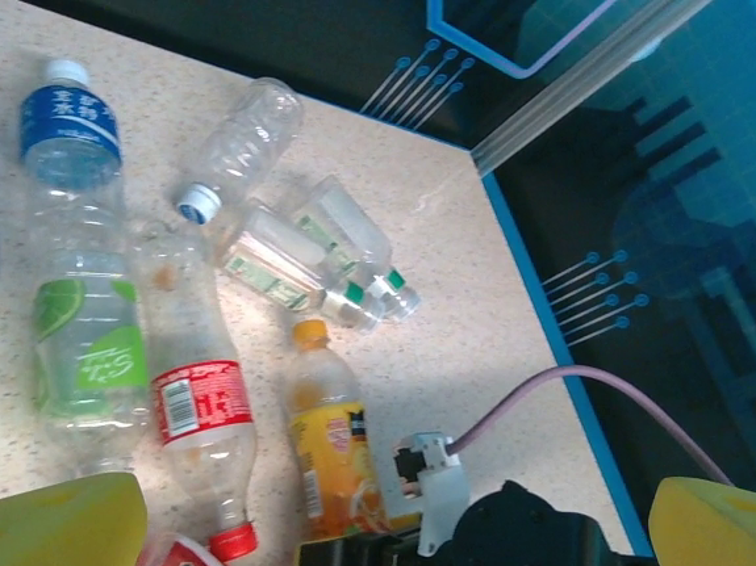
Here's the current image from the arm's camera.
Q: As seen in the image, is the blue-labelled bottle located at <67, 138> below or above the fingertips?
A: above
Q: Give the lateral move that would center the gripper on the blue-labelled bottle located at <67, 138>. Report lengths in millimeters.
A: left 228
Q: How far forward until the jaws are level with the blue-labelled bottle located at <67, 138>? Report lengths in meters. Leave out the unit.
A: 0.294
